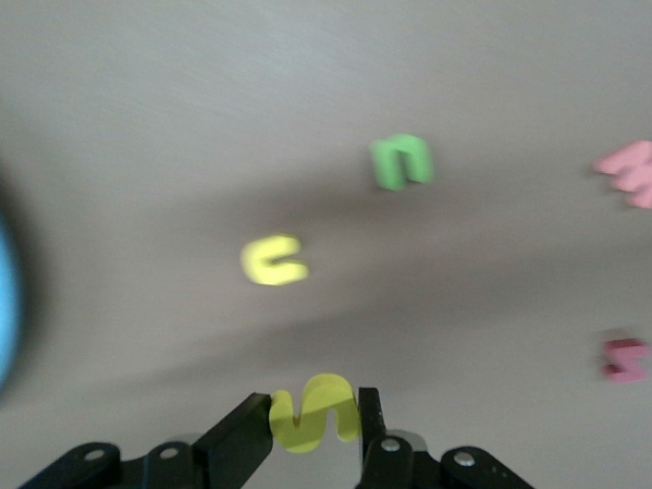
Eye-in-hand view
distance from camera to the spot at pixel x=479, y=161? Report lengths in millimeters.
209 mm.

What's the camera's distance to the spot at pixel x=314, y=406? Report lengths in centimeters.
14.7 cm.

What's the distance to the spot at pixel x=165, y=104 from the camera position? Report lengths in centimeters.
19.7 cm.

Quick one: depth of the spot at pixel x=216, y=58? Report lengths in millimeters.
193 mm.

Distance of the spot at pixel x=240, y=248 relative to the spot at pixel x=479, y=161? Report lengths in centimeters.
12.8 cm.

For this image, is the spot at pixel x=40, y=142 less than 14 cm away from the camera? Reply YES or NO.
NO.

